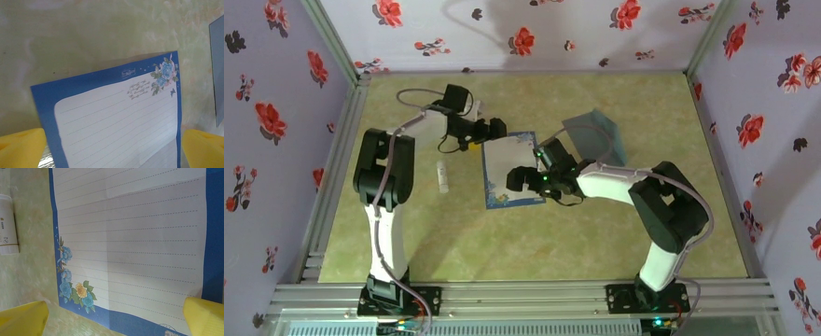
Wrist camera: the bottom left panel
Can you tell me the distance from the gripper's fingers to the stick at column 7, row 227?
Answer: Approx. 22.8 centimeters.
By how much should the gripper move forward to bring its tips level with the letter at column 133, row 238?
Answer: Approx. 3.7 centimeters.
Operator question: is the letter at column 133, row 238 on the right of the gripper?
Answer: Yes.
